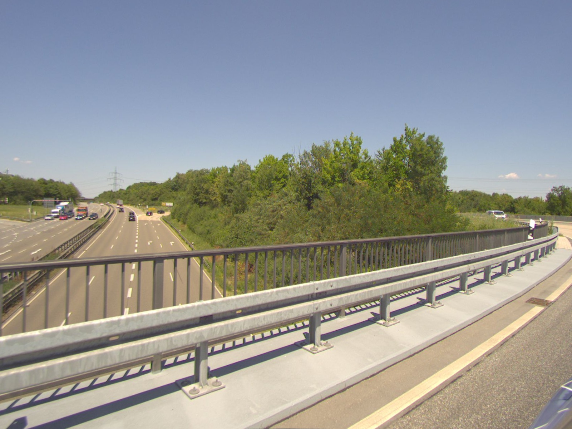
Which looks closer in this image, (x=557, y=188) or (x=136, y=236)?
(x=136, y=236)

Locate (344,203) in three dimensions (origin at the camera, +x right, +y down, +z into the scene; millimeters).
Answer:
(5459, -986, 32836)

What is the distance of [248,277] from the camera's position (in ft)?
119

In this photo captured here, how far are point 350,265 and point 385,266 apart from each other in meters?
2.72

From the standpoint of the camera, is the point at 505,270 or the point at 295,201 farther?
the point at 295,201

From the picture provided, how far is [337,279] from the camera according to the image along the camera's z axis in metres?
26.6

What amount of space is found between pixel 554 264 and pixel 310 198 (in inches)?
1337

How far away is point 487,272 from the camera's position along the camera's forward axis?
8.34 m

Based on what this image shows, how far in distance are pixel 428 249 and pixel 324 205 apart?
96.8 feet

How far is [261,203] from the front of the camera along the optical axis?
54328mm

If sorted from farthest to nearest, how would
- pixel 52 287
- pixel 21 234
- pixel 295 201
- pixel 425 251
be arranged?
pixel 21 234, pixel 295 201, pixel 52 287, pixel 425 251

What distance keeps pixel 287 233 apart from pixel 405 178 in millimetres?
12923

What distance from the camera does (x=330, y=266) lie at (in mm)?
28083

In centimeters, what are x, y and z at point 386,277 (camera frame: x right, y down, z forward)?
(713, 433, 2522)

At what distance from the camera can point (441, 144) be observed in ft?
98.2

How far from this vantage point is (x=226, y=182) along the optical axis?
7763 cm

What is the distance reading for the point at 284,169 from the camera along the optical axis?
71.6 meters

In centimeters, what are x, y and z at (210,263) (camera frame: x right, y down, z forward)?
(-1004, 625, 4756)

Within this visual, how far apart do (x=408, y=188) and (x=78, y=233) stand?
2320 inches

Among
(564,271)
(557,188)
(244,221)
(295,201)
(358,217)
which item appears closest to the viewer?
(564,271)

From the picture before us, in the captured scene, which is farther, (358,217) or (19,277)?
(19,277)

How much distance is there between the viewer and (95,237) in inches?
2588

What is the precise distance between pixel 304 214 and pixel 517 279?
32.1 meters
